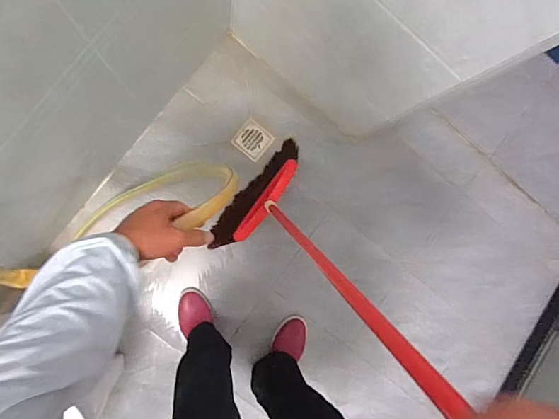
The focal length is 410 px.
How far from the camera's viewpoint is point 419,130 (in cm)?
127.4

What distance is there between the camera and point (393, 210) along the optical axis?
4.253ft

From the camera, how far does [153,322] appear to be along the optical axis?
3.888 feet

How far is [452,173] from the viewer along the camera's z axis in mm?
1322

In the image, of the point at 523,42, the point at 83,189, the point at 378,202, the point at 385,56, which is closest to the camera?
the point at 523,42

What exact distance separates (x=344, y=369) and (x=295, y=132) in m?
0.726

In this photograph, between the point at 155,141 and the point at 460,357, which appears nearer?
the point at 155,141

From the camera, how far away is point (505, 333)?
136.7 centimetres

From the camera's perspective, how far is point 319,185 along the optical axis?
1.252m

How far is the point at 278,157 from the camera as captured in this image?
4.073 ft

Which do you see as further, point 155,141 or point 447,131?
point 447,131

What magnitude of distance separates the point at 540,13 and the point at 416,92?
1.035ft

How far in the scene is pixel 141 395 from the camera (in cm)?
115.6

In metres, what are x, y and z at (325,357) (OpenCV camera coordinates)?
(0.141, 0.449, 1.262)

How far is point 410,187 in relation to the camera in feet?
4.265

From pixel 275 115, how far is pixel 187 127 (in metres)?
0.257

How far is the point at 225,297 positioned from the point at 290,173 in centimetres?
41.0

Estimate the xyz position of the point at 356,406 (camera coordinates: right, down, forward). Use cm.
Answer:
(22.7, 58.3, 122.8)

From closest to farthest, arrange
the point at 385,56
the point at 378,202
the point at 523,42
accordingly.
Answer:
the point at 523,42, the point at 385,56, the point at 378,202

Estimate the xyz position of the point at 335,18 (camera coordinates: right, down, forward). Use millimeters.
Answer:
(109, -369, 802)

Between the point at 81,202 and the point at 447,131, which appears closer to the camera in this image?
the point at 81,202

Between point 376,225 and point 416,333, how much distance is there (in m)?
0.365

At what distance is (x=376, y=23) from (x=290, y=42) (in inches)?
13.24
